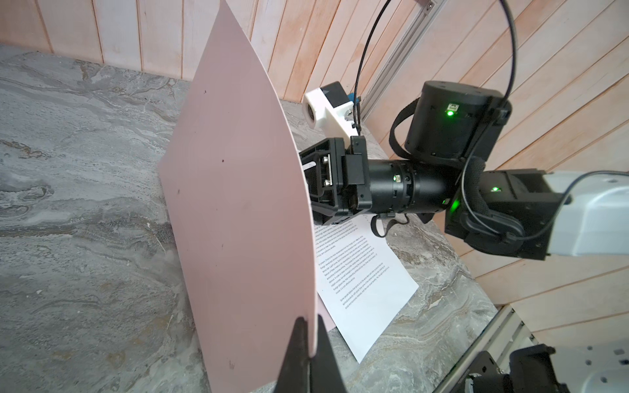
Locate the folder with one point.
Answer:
(238, 190)

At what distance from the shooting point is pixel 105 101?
384 mm

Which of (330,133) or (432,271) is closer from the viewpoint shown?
(330,133)

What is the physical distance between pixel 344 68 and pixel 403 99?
232 mm

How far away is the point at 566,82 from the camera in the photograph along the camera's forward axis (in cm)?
47.8

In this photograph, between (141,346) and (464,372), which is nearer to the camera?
(141,346)

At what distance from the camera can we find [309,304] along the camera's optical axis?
0.271 feet

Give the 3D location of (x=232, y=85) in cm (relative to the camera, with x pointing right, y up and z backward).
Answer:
(-4.7, 6.8, -13.6)

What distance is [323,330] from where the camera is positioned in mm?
84

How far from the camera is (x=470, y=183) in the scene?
0.205 meters

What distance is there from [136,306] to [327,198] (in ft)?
0.802

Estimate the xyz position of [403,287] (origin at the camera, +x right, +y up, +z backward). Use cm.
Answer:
(19.3, -15.9, -44.4)

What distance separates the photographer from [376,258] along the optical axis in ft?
1.489

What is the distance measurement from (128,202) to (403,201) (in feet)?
1.176

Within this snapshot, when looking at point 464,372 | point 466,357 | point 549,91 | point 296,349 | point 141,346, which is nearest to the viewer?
point 296,349

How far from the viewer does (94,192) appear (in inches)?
11.64

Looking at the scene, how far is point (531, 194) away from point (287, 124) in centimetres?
24.3

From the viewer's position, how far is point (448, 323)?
1.465ft
